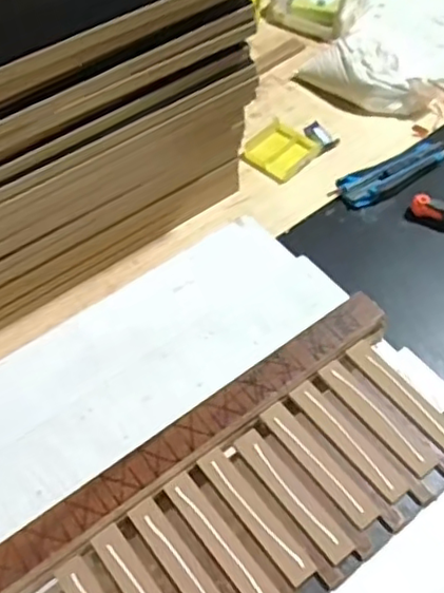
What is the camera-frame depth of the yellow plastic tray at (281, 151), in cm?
74.8
